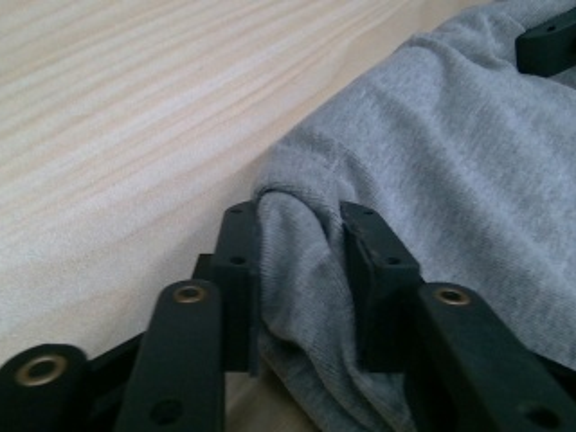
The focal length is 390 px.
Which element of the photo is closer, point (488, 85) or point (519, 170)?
point (519, 170)

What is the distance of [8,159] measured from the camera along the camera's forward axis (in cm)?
11.1

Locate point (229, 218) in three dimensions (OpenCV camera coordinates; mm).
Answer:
(-14, 1, 90)

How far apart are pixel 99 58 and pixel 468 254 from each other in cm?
13.6

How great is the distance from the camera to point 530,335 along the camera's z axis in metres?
0.084

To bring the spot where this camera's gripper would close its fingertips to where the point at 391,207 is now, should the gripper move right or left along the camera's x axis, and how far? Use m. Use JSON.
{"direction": "right", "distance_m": 0.023}

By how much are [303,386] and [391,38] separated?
16.7 centimetres

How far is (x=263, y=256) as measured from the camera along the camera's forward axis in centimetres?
8.7

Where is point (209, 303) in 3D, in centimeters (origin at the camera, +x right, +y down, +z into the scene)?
(-1.4, 1.5, 6.7)

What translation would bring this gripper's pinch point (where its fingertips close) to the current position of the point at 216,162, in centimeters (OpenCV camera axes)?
(-2.7, -2.5, 1.6)

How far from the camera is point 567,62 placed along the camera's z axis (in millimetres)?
167

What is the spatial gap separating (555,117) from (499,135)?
0.117ft

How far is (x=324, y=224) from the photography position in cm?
9.1

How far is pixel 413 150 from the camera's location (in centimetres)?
11.1

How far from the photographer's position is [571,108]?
0.150 metres

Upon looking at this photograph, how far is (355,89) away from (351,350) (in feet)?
0.258

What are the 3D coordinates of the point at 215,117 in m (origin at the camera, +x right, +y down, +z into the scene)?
(-0.026, -0.035, 0.139)

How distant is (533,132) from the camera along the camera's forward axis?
0.129 meters

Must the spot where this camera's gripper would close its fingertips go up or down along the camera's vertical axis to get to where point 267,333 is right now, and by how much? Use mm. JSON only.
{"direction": "down", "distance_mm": 19}

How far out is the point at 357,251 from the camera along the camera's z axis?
8.1 cm

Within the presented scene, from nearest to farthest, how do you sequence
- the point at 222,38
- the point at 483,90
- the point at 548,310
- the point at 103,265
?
the point at 548,310
the point at 103,265
the point at 483,90
the point at 222,38

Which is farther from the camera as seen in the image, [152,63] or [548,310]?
[152,63]

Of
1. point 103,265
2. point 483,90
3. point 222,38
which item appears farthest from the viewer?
point 222,38

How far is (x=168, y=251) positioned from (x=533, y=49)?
165 millimetres

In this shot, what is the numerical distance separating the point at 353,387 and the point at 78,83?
5.00 inches

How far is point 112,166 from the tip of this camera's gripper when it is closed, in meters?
0.063

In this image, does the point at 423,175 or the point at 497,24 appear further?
the point at 497,24
